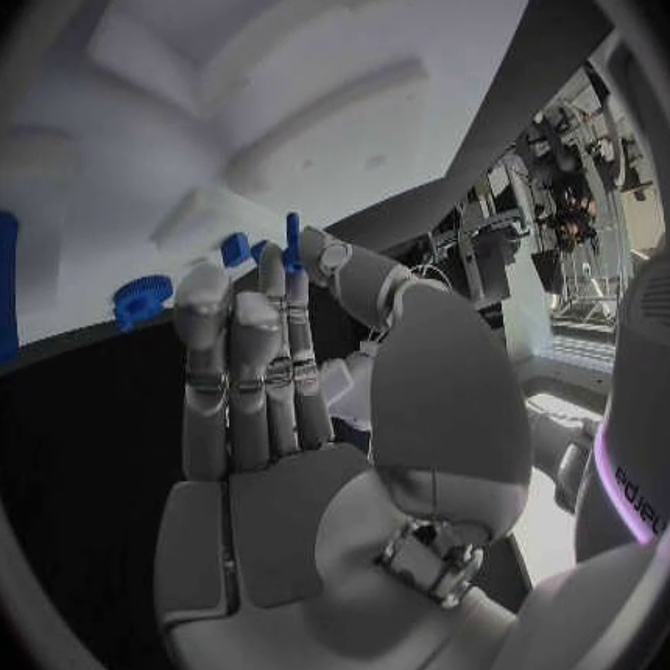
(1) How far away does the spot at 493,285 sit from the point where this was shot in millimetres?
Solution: Around 1060 mm
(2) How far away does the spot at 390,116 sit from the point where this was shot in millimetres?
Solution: Around 84 mm
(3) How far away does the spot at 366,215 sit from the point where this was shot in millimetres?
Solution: Around 259 mm
